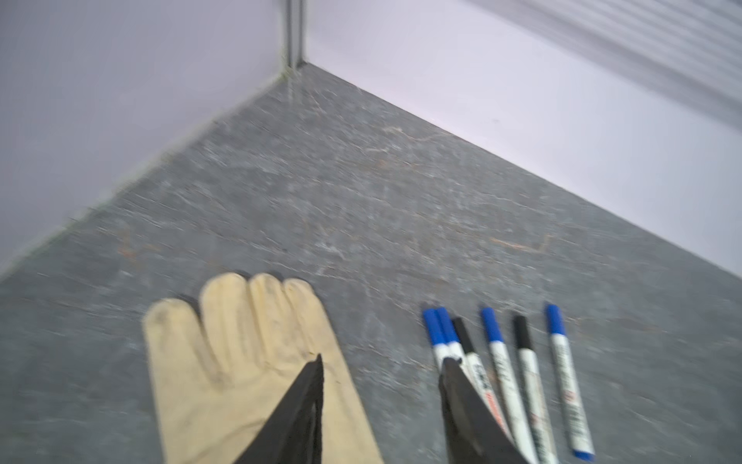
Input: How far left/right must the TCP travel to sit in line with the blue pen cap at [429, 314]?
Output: right: 0.058 m
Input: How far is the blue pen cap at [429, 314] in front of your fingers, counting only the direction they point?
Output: 0.144 m
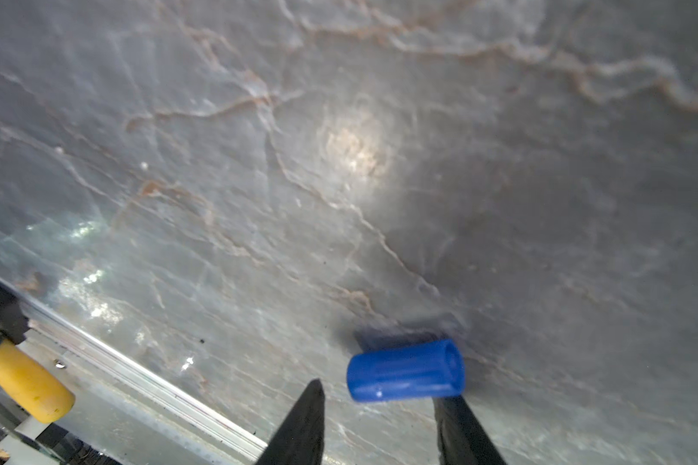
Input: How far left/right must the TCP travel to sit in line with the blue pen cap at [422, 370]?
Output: right: 0.013 m
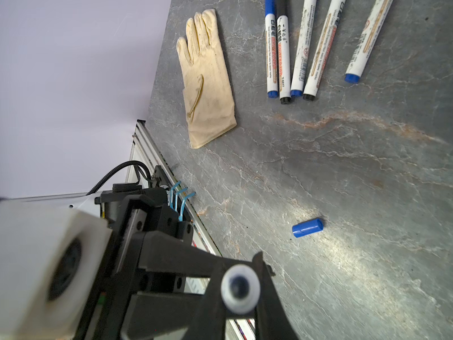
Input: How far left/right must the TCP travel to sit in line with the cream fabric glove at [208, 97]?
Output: left: 0.054 m
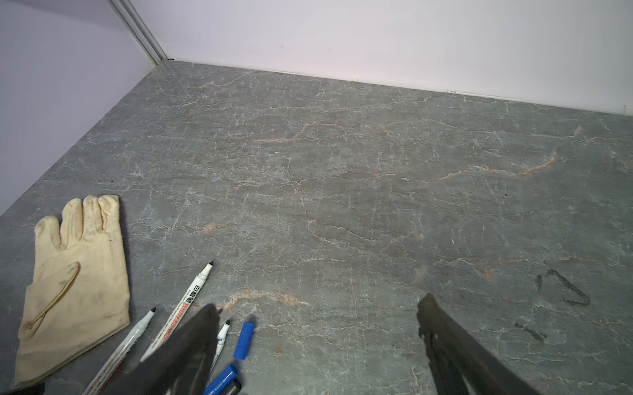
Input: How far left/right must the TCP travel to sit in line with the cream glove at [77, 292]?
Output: left: 0.337 m
